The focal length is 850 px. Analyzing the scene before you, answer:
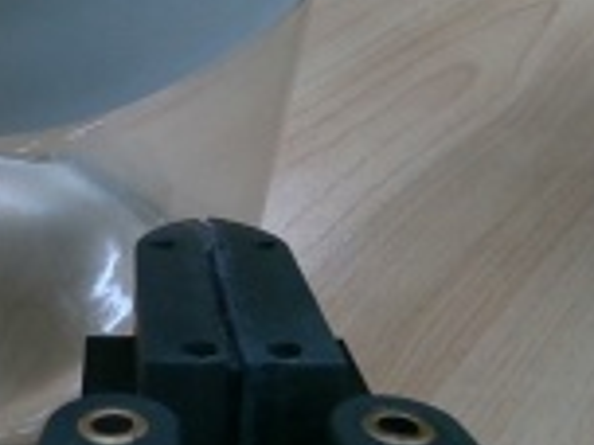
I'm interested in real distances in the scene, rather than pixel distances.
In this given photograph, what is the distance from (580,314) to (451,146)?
0.067 m

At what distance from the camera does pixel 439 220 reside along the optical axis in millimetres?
263

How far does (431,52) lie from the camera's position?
1.049 ft

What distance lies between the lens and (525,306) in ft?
0.814

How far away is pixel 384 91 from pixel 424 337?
0.328 feet

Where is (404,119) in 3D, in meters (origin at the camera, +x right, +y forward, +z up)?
(0.033, 0.292, 0.034)

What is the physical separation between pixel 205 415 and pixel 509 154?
0.741 feet

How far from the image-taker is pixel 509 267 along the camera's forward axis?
0.844 feet

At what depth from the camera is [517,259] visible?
0.851ft

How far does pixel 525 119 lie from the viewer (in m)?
0.305

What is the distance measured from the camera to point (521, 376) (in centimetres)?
23.2

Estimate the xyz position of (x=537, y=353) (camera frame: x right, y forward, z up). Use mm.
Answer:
(61, 238, -34)

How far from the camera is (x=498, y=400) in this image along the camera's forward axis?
0.225 metres

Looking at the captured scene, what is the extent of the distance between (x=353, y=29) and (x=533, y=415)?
0.157 metres

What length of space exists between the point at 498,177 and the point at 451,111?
0.102 ft

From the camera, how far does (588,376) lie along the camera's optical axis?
23.7 centimetres

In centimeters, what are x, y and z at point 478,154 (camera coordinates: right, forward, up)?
(5.6, 28.8, 2.2)
